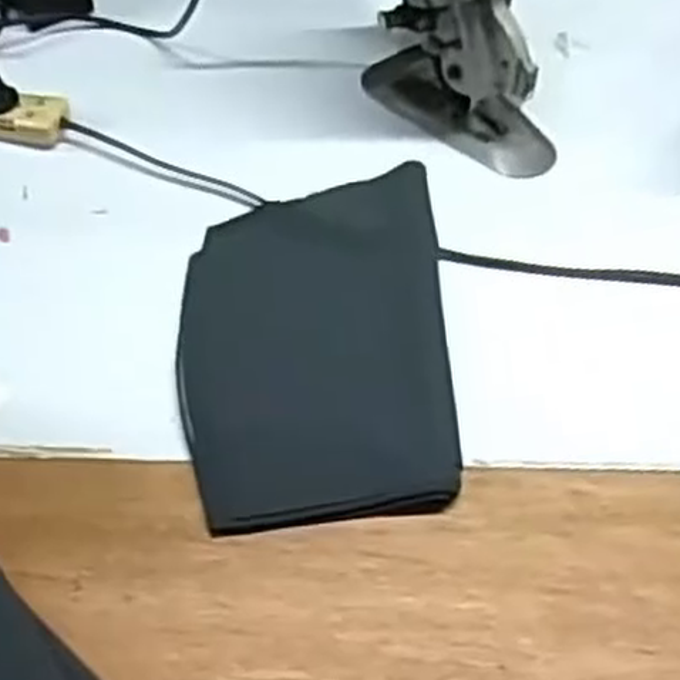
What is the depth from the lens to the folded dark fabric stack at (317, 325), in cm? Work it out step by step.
Opposite edges: (293, 199), (331, 520)
Physical size across the view: about 23.1 cm
Apparent size = sqrt((331 - 293)^2 + (520 - 199)^2) = 323 px
Focal length: about 1050 px
Distance from the camera = focal length * physical size / apparent size = 1050 * 23.1 / 323 = 75.1 cm
